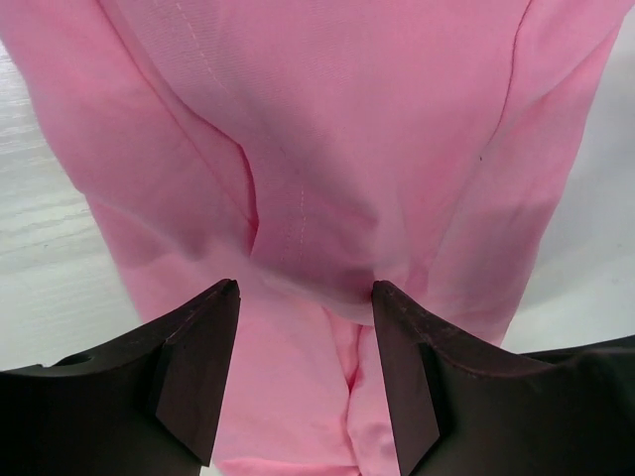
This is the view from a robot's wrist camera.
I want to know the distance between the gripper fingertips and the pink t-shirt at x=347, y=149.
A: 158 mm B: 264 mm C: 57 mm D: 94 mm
C
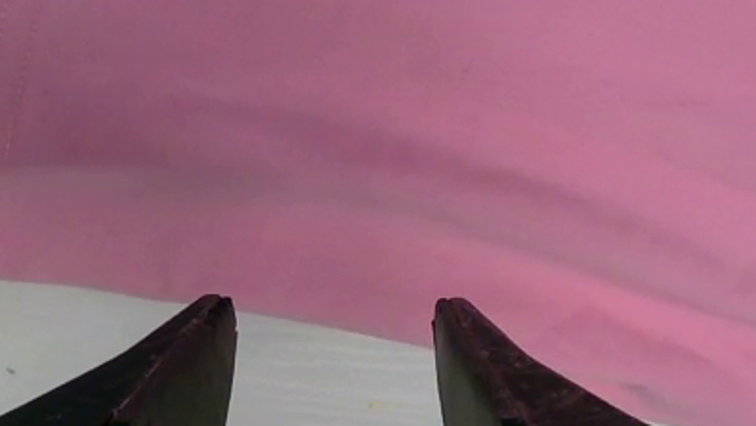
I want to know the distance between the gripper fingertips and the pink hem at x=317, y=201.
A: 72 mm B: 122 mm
A
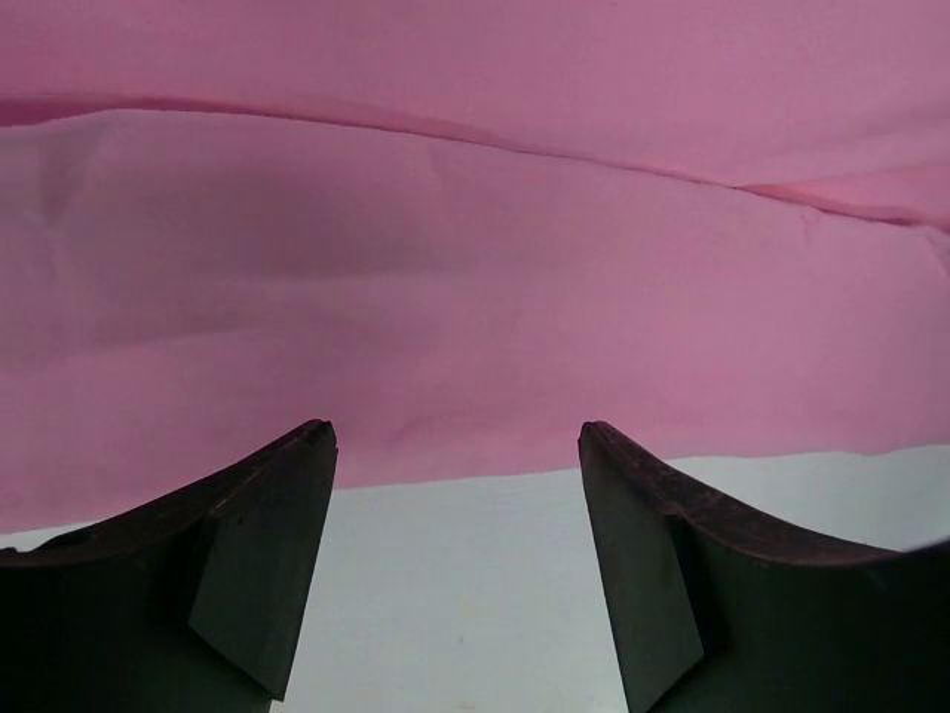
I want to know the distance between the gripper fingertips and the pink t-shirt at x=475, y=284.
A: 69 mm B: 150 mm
A
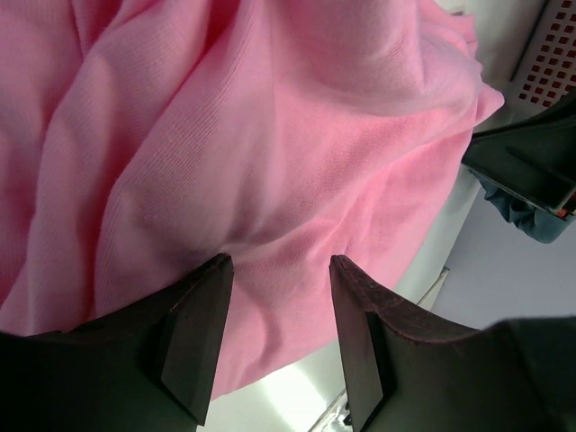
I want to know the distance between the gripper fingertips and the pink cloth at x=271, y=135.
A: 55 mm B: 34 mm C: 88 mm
A
